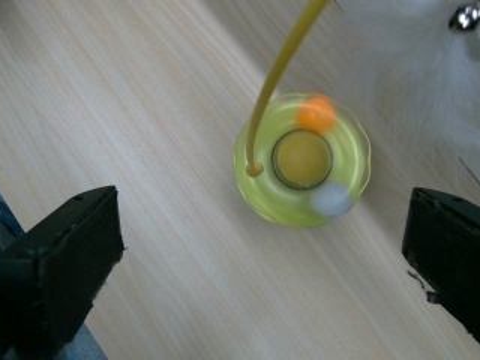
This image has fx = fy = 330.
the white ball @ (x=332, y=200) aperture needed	2.2 centimetres
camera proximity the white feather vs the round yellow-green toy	the round yellow-green toy
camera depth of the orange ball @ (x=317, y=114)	19.9 centimetres
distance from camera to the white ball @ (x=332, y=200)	19.8 centimetres
